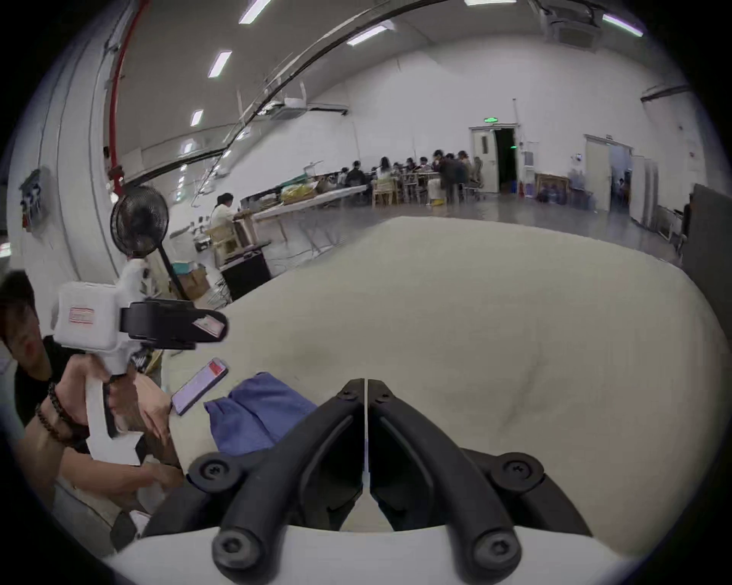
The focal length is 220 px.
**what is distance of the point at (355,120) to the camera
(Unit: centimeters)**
666.2

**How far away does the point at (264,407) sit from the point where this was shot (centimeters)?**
28.4

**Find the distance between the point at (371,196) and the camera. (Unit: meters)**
5.555

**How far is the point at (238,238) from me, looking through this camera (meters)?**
3.318

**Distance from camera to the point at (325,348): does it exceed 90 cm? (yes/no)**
No

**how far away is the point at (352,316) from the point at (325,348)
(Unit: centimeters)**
11.3

